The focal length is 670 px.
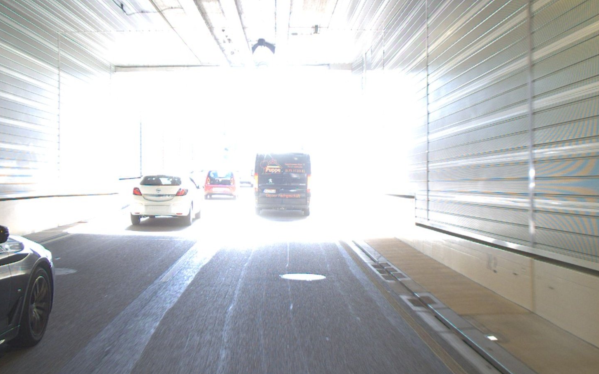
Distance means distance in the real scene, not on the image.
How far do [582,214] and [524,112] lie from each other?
173 cm

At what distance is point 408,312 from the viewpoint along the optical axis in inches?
297

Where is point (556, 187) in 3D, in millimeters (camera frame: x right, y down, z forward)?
(2612, 7, 6844)

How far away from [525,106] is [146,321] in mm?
4736

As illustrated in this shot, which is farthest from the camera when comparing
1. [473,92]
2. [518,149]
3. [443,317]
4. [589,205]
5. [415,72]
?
[415,72]

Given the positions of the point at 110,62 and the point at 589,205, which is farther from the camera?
the point at 110,62

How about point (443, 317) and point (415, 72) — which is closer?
point (443, 317)

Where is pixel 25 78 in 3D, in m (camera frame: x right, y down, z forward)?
(-6.15, -2.33, 14.82)

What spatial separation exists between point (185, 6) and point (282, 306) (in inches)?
338

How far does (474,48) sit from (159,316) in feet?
18.5

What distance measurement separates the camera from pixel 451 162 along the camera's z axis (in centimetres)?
1081

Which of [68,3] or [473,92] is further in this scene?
[68,3]

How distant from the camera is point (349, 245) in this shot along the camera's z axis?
14375 millimetres

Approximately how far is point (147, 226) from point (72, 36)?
5278mm

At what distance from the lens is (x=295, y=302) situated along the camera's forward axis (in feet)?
26.4

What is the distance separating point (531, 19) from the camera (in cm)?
740

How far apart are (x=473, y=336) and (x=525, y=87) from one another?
111 inches

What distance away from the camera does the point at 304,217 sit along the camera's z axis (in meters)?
22.7

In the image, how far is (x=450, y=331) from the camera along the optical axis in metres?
6.81

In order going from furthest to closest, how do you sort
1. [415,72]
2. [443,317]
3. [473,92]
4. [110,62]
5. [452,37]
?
[110,62] → [415,72] → [452,37] → [473,92] → [443,317]

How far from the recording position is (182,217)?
18062mm

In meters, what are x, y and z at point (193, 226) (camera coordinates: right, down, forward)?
(-2.88, 1.03, 18.18)

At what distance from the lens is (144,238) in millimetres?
14897
